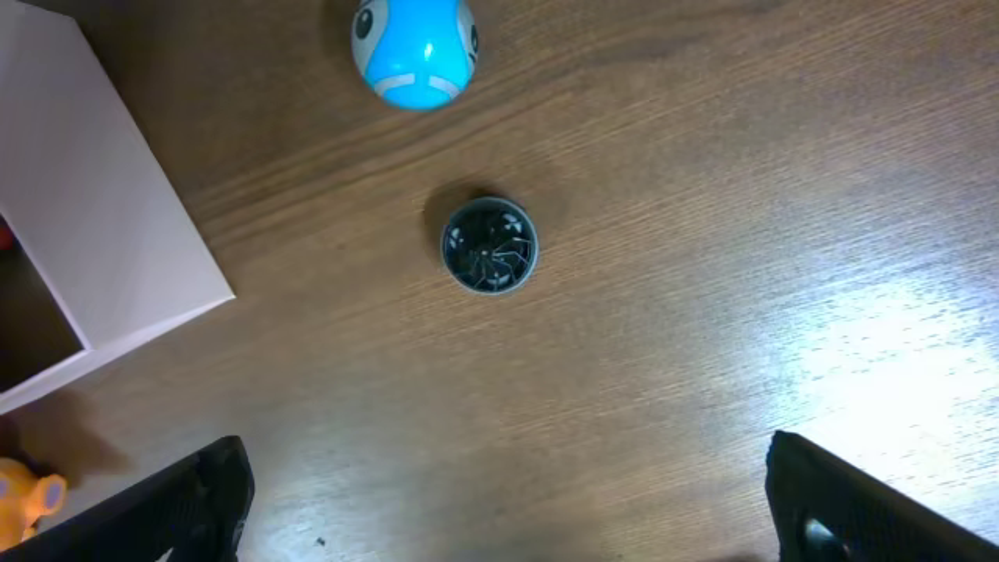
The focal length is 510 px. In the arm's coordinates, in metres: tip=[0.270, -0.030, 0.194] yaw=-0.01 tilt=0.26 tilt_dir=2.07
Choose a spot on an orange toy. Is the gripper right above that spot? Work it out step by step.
Orange toy: pixel (33, 497)
Spot straight below the gripper: (542, 270)
Gap right in the image ~ -0.360 m
Gap up in the image ~ -0.176 m
Image right, in the arm's axes = (cos(yaw), sin(yaw)) = (cos(-0.01), sin(-0.01)) = (1.000, -0.010)
Image up, in the arm's axes = (-sin(yaw), cos(yaw)) = (0.010, 1.000)
Move = gap right * image right + gap up * image up = -0.360 * (1.000, -0.010) + (-0.176) * (0.010, 1.000) = (-0.362, -0.172) m
New position = tip + move = (0.270, -0.030) + (-0.362, -0.172) = (-0.092, -0.202) m
Distance to move = sqrt((-0.362)**2 + (-0.172)**2) = 0.401 m
Lined up (within 0.02 m)? 0.401 >= 0.02, so no
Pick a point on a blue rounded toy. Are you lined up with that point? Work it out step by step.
Blue rounded toy: pixel (414, 36)
Spot straight below the gripper: (542, 270)
Gap right in the image ~ -0.056 m
Gap up in the image ~ 0.113 m
Image right, in the arm's axes = (cos(yaw), sin(yaw)) = (cos(-0.01), sin(-0.01)) = (1.000, -0.010)
Image up, in the arm's axes = (-sin(yaw), cos(yaw)) = (0.010, 1.000)
Move = gap right * image right + gap up * image up = -0.056 * (1.000, -0.010) + 0.113 * (0.010, 1.000) = (-0.055, 0.114) m
New position = tip + move = (0.270, -0.030) + (-0.055, 0.114) = (0.215, 0.084) m
Distance to move = sqrt((-0.055)**2 + 0.114**2) = 0.127 m
Lined up (within 0.02 m)? 0.127 >= 0.02, so no
